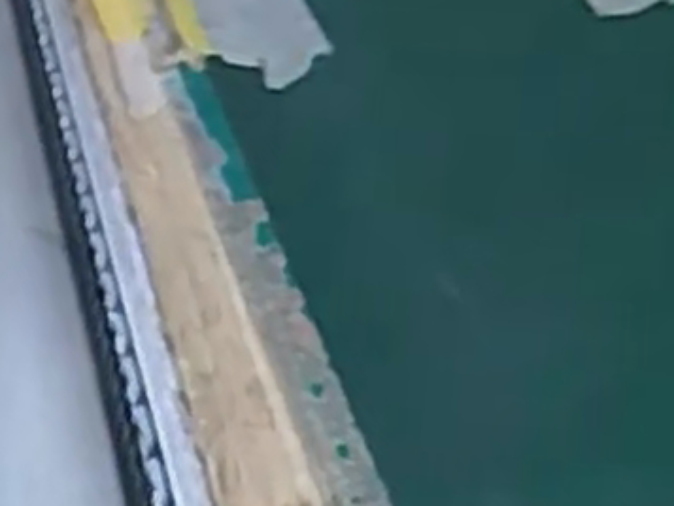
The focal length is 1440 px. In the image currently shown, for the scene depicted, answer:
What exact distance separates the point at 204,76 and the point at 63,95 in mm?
54

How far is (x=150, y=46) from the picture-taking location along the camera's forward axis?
0.51m

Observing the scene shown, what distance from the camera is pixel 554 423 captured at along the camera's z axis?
0.44 m

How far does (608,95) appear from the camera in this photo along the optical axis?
1.642 feet

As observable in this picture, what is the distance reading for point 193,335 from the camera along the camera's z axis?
38.5 centimetres

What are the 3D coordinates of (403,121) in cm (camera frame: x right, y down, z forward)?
(2.1, -4.3, 47.6)

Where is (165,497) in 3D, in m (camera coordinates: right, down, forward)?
(-0.043, 0.061, 0.358)

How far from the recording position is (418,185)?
45.1cm

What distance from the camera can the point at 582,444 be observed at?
0.44 m

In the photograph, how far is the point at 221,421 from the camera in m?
0.36

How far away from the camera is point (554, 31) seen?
21.12 inches

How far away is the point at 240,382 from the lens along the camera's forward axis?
1.226ft

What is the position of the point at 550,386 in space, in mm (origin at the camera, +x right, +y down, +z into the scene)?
(62, 39, 440)

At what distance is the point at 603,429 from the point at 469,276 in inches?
2.33
